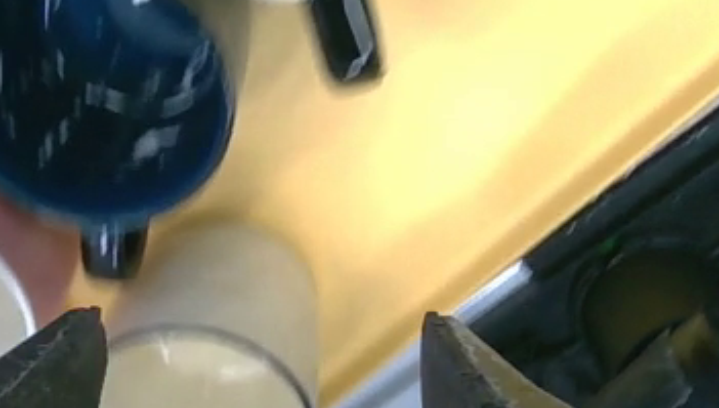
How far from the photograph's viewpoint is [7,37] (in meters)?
0.272

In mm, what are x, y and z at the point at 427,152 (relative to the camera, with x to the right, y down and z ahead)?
(26, -21, 356)

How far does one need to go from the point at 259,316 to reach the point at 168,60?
9.9 centimetres

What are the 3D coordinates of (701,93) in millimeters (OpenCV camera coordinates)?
(128, -42, 338)

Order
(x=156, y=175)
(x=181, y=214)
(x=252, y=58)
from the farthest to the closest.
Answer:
(x=181, y=214) → (x=252, y=58) → (x=156, y=175)

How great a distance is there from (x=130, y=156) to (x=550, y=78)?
16.1cm

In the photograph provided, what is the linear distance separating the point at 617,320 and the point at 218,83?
18.4cm

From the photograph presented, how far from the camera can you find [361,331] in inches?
15.54

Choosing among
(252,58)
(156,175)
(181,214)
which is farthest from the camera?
(181,214)

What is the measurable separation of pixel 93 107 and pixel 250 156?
2.66 inches

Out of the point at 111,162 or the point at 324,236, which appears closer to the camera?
the point at 111,162

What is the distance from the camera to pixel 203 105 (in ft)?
0.899

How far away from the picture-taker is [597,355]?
346 millimetres

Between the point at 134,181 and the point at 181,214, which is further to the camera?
the point at 181,214

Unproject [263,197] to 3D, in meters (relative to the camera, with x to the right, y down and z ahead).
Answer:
(-0.041, -0.003, 0.367)

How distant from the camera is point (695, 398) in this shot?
0.851 feet

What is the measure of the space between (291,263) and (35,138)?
0.122 m

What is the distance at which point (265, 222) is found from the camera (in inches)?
14.64

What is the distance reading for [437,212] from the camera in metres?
0.368

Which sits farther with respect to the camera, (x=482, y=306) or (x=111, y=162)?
(x=482, y=306)

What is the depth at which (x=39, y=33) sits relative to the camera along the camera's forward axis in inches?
11.92

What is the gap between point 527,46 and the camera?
0.337m

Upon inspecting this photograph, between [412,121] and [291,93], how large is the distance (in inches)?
1.94
